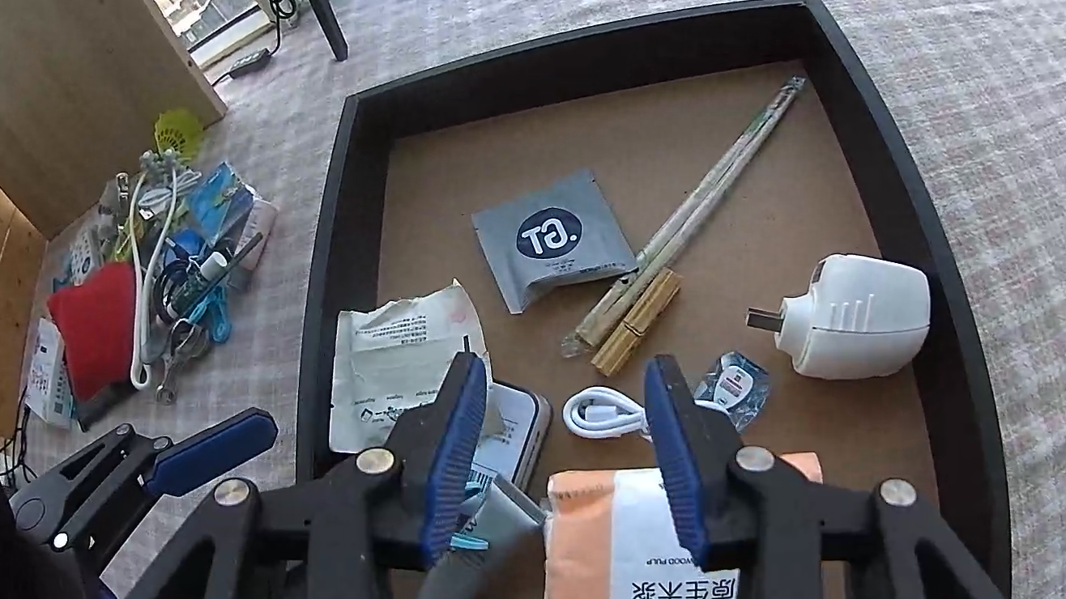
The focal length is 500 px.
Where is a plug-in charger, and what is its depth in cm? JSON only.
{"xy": [863, 325], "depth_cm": 16.7}
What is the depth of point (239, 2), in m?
0.481
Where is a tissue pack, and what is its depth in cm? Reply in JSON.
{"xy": [644, 572], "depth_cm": 15.0}
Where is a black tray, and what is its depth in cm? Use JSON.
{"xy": [921, 202], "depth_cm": 18.6}
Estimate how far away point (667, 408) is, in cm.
9.7
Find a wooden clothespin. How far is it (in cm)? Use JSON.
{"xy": [640, 321], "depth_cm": 23.5}
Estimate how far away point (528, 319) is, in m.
0.259
